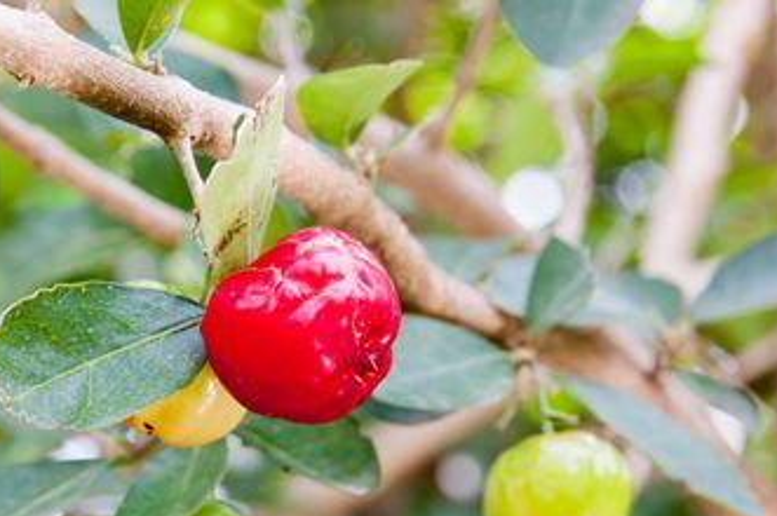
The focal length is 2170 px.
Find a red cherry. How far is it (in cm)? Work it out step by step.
Location: (303, 327)
Opposite edges: (231, 392), (379, 261)
Span in the image = sqrt((379 - 231)**2 + (392 - 261)**2) = 198 px
Real span ~ 2.2 cm
Depth = focal length * real span / span in the image = 2170 * 2.2 / 198 = 24.1 cm
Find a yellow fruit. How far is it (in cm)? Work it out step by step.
Location: (191, 413)
Opposite edges: (132, 425), (240, 404)
Span in the image = sqrt((240 - 132)**2 + (425 - 404)**2) = 110 px
Real span ~ 1.3 cm
Depth = focal length * real span / span in the image = 2170 * 1.3 / 110 = 25.6 cm
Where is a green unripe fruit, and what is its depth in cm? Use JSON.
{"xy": [557, 500], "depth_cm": 29.6}
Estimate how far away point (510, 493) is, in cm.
30.3
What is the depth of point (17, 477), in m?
0.291
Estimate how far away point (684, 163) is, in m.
0.441
